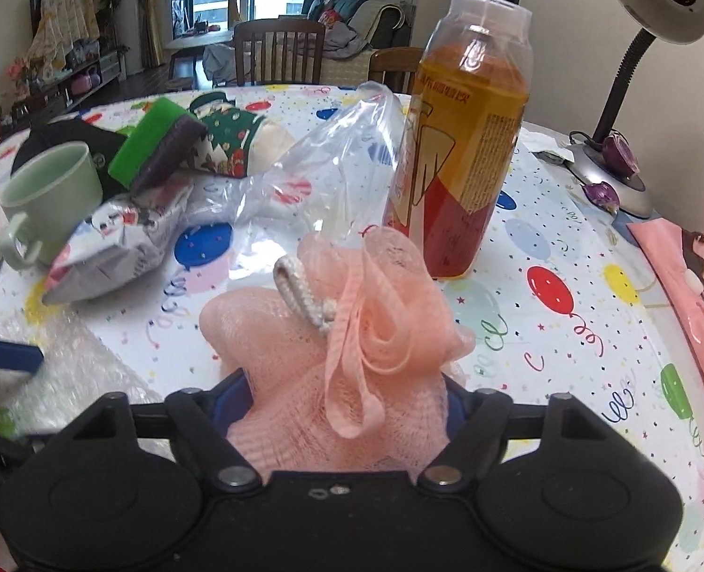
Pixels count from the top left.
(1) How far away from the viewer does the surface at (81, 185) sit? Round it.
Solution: 18 centimetres
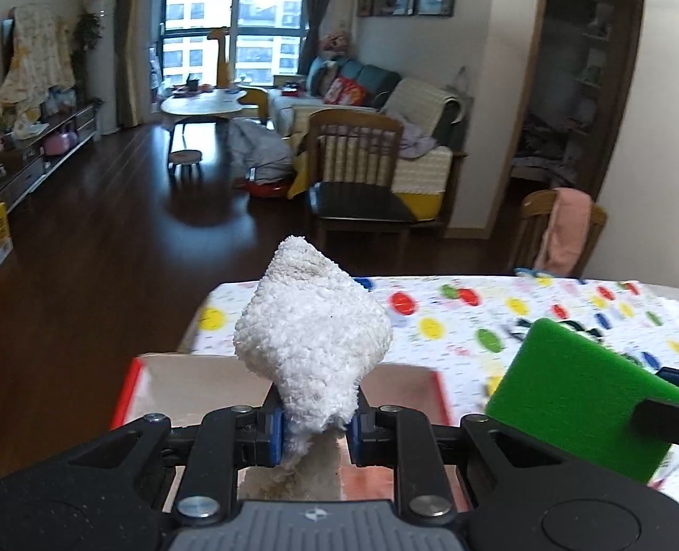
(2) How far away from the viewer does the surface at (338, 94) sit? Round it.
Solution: 310 centimetres
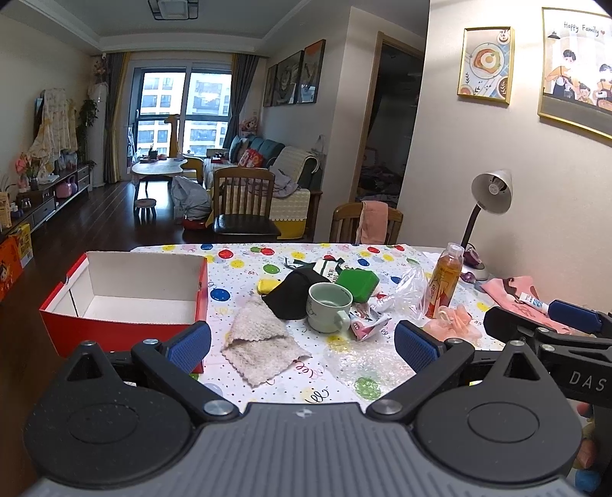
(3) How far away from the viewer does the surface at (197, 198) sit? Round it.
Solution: 251 centimetres
